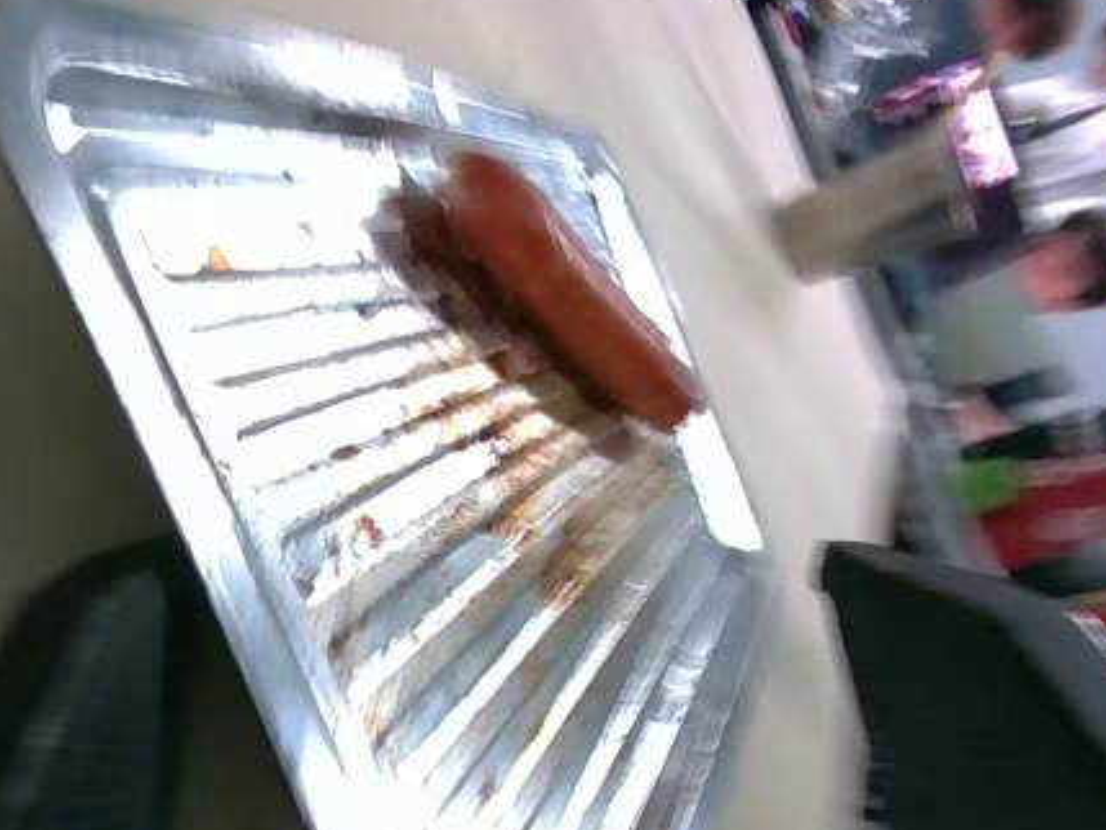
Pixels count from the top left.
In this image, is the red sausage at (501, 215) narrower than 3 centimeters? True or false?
true
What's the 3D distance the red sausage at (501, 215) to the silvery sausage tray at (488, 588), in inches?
about 2.6 inches
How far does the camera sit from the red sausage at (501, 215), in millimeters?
about 172 millimeters
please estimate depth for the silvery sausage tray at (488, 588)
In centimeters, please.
about 14.5 centimeters
